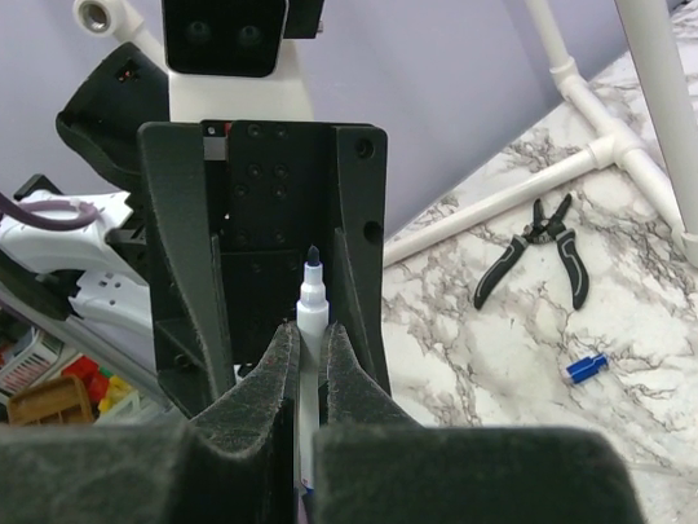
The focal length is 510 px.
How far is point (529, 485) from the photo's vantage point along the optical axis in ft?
0.099

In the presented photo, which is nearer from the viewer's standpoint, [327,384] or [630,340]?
[327,384]

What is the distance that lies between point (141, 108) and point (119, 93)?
0.012m

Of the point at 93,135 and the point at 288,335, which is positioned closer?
the point at 288,335

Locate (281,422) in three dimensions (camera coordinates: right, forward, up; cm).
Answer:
(-1.1, 7.9, -2.5)

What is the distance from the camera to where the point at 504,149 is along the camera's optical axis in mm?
738

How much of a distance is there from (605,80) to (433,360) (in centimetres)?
47.3

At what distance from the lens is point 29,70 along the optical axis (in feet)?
1.829

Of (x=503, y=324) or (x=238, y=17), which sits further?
(x=503, y=324)

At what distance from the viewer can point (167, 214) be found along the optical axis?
0.548 ft

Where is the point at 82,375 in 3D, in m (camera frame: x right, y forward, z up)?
(-1.162, 2.160, -0.495)

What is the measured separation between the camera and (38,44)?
54.9 centimetres

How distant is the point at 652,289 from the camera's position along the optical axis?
0.465 m

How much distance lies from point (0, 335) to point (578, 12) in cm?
252.5

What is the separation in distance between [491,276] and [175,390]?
453mm

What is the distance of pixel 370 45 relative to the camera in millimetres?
665

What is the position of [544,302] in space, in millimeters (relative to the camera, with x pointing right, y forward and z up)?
(201, 523, -41)

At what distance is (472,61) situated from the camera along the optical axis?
717 mm

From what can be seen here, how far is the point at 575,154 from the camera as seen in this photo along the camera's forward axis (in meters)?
0.599

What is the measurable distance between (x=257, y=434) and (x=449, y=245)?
617mm

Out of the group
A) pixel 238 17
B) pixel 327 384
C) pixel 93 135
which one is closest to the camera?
pixel 327 384

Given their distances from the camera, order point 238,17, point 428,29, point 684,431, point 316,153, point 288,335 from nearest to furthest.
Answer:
point 288,335, point 238,17, point 316,153, point 684,431, point 428,29
